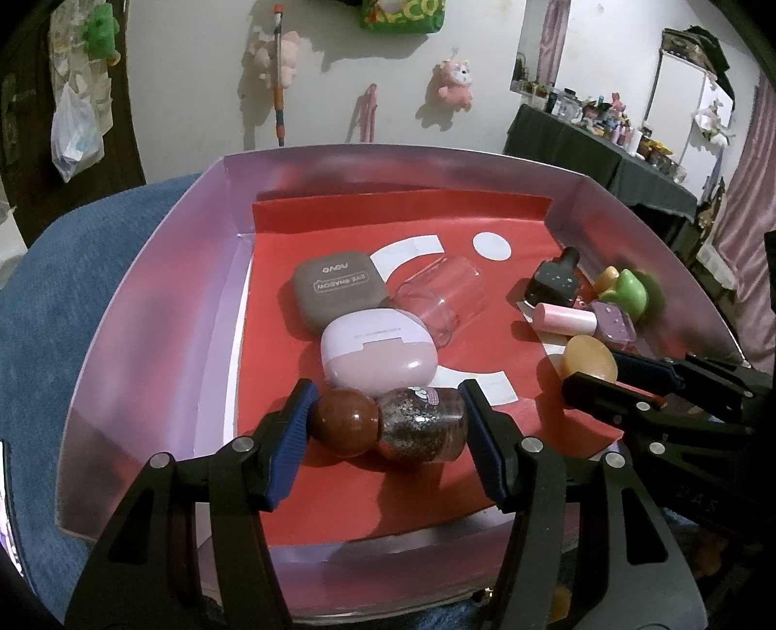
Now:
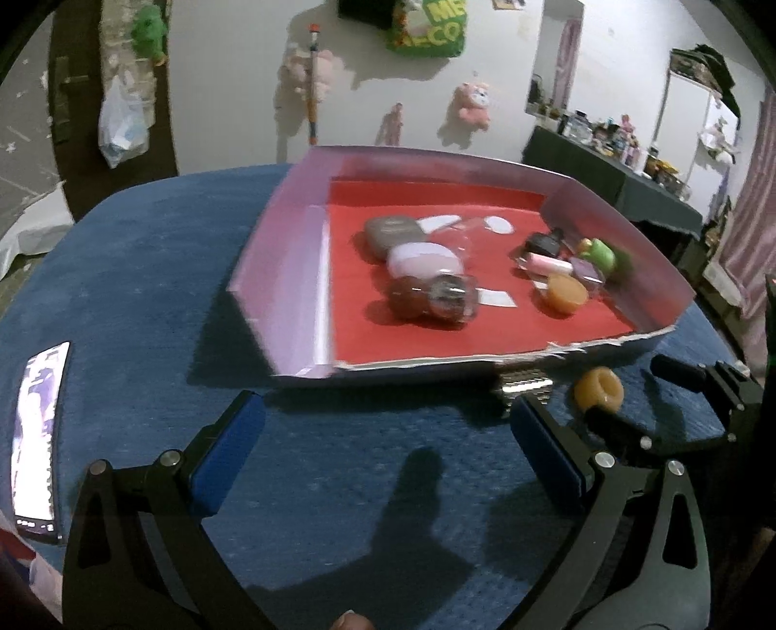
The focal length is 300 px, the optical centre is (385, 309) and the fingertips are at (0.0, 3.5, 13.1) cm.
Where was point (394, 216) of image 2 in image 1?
[338, 254]
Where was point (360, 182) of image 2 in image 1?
[299, 198]
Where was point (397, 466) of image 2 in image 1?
out of view
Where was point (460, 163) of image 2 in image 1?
[438, 160]
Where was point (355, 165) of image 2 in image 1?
[290, 176]
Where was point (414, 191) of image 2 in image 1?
[377, 203]
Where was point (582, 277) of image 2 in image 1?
[609, 336]
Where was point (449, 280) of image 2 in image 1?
[412, 401]
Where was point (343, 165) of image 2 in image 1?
[273, 178]
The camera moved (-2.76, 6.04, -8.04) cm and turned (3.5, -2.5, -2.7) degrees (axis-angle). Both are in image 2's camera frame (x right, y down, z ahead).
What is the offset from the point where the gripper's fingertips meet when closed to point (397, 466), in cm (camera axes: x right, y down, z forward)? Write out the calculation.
Same point in image 1: out of view, so can't triangulate
Depth ≈ 12.8 cm
Right of the camera ≈ 0.6 cm
Down from the camera ≈ 7.4 cm
Offset = (right, down, depth) - fingertips = (0.6, 7.4, 12.8) - (0.0, 3.5, 13.1) = (0.6, 3.9, -0.3) cm
Between the fingers? no
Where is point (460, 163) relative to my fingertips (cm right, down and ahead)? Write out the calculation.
Same point in image 1: (438, 160)
Lens distortion: too large to triangulate
Depth ≈ 28.6 cm
Right of the camera ≈ 8.1 cm
Down from the camera ≈ -15.6 cm
Offset = (right, down, depth) - fingertips = (8.1, -15.6, 28.6) - (0.0, 3.5, 13.1) = (8.1, -19.1, 15.5) cm
Between the fingers? no
